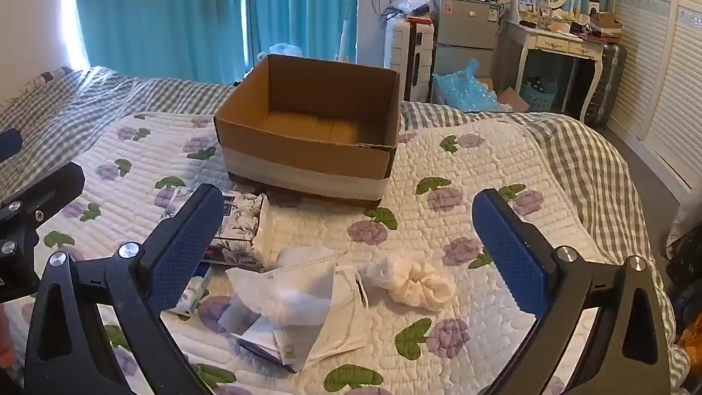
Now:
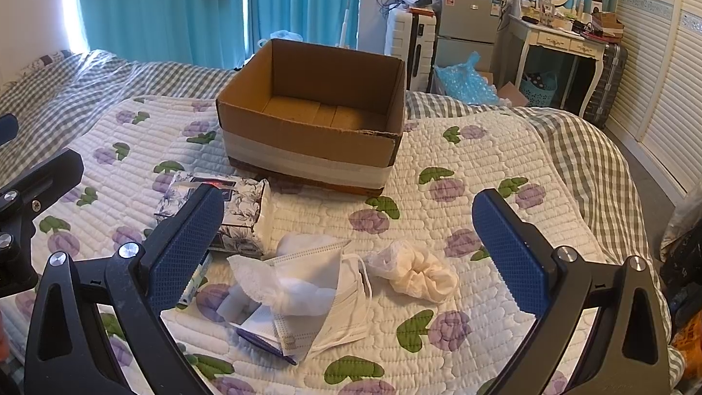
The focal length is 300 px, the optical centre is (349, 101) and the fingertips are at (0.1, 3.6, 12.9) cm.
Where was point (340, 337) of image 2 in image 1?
[338, 346]
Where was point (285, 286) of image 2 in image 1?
[283, 297]
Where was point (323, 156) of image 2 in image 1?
[320, 170]
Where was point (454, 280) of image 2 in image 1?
[451, 288]
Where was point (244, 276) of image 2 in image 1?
[243, 288]
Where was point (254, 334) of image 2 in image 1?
[254, 343]
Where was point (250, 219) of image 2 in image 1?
[249, 232]
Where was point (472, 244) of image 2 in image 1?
[470, 252]
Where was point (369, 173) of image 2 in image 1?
[366, 185]
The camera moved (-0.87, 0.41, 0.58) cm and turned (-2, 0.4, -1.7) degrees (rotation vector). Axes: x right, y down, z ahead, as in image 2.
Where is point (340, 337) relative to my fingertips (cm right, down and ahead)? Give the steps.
Same point in image 1: (338, 346)
Lens distortion: too large to triangulate
Depth ≈ 18.8 cm
Right of the camera ≈ -0.7 cm
Down from the camera ≈ 19.3 cm
Offset = (right, down, depth) - fingertips = (-0.7, 19.3, 18.8) - (0.1, 3.6, 12.9) = (-0.8, 15.7, 5.9) cm
Between the fingers? no
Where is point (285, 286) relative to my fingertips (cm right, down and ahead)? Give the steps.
Same point in image 1: (283, 297)
Lens distortion: too large to triangulate
Depth ≈ 19.6 cm
Right of the camera ≈ -5.0 cm
Down from the camera ≈ 14.4 cm
Offset = (right, down, depth) - fingertips = (-5.0, 14.4, 19.6) - (0.1, 3.6, 12.9) = (-5.1, 10.8, 6.7) cm
Between the fingers? no
